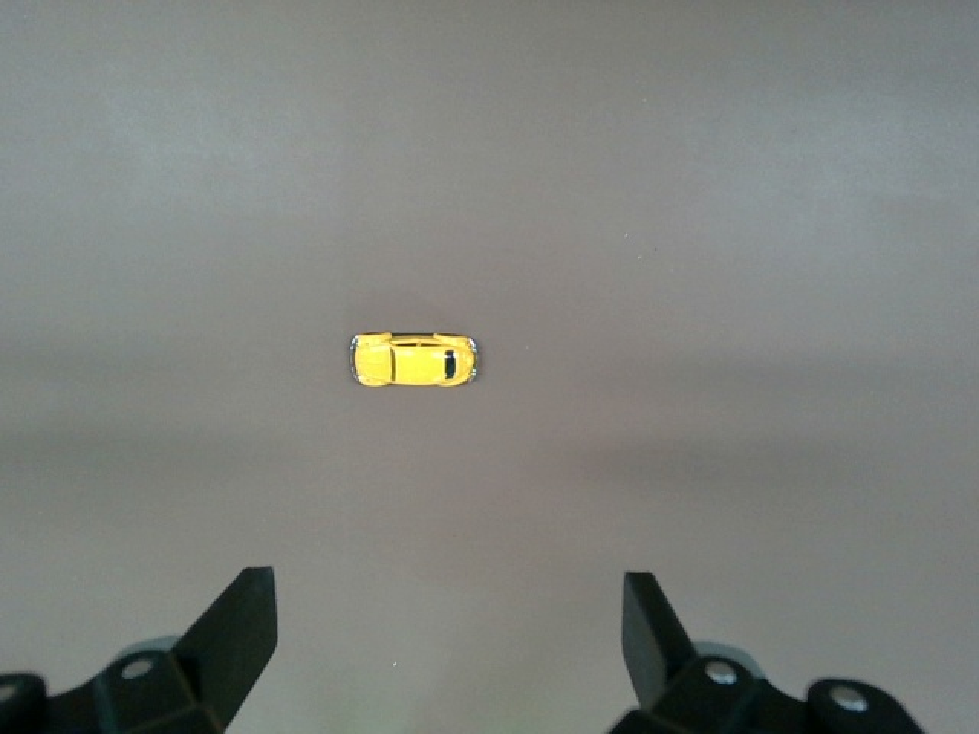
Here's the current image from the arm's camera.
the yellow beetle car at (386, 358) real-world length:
11.1 centimeters
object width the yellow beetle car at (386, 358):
4.4 centimeters
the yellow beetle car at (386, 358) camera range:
51.2 centimeters
